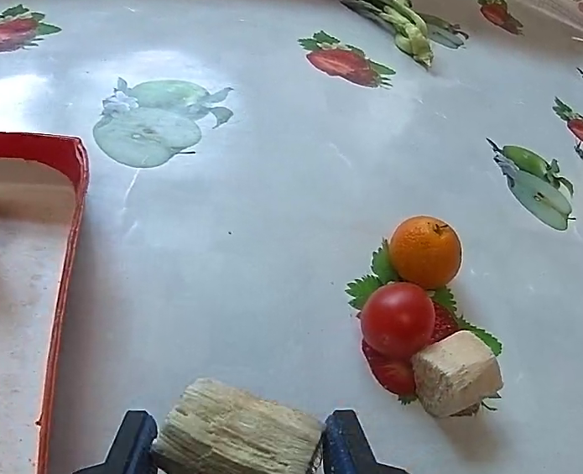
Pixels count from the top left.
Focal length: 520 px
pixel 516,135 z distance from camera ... 39.7cm
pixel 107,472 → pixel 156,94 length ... 26.8cm
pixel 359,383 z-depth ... 20.4cm
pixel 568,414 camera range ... 21.9cm
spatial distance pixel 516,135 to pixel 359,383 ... 29.0cm
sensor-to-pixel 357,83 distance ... 37.9cm
